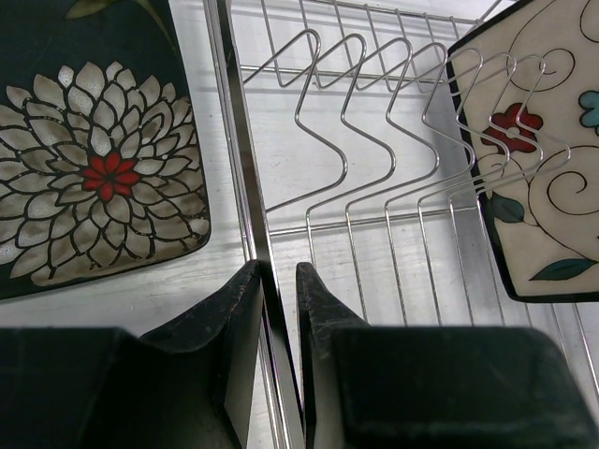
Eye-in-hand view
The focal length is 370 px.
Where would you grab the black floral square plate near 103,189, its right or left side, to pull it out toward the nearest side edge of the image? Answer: Left
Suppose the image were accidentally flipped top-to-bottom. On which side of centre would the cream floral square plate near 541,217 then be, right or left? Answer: Right
